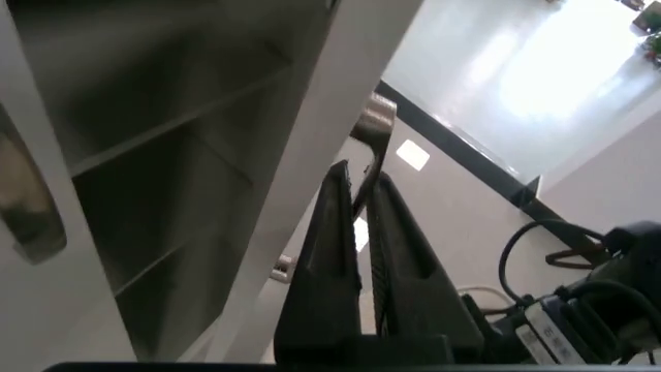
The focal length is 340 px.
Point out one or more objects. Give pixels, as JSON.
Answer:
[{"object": "shelves", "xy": [155, 134]}]

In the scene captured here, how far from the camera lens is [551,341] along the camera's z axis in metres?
0.218

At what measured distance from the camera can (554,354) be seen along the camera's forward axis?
0.215 metres
